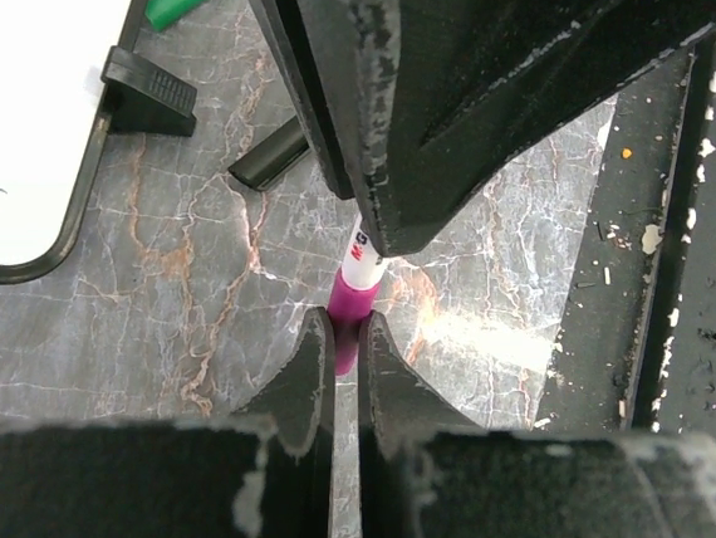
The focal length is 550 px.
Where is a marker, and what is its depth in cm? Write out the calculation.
Pixel: (362, 270)
Endpoints: (332, 290), (372, 303)
Apparent size = sqrt((372 - 332)**2 + (303 - 290)**2) = 42 px
Real size ~ 1.0 cm
Depth = focal length * real size / apparent size = 550 * 1.0 / 42 = 13.1 cm
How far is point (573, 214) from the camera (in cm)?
20.6
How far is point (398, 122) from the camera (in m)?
0.072
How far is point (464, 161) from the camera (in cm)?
9.2
